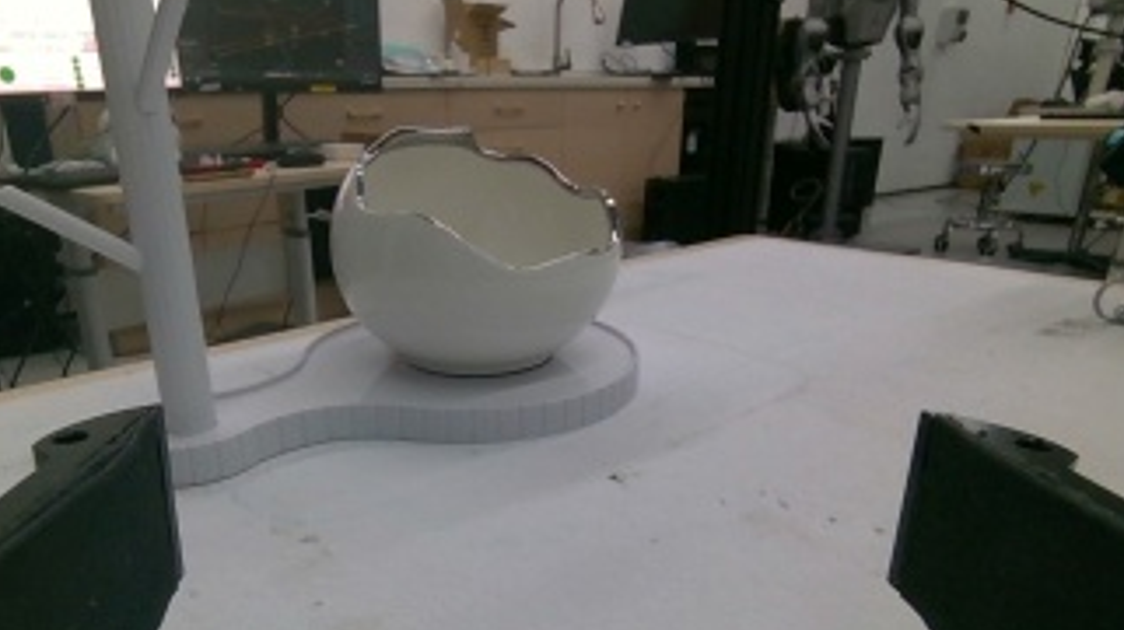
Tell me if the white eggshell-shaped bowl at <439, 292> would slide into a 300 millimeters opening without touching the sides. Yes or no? Yes.
